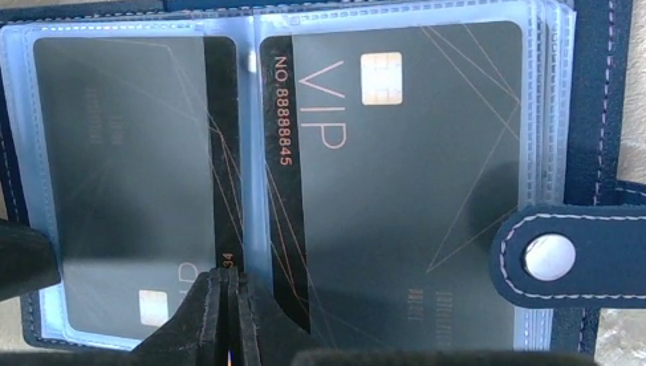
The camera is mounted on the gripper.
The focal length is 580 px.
Subtracting the depth of the surface at 592,36 from that of the surface at 52,321 gives 4.3cm.
The estimated depth of the card holder near 614,98 from the camera is 12.6cm.
In this image, the depth of the surface at 105,125 is roughly 14.3cm.
Seen from the camera, the surface at 235,173 lies at a depth of 14.1cm.
Straight-line distance, the card holder near 614,98 to the surface at 580,133: 1.0cm.
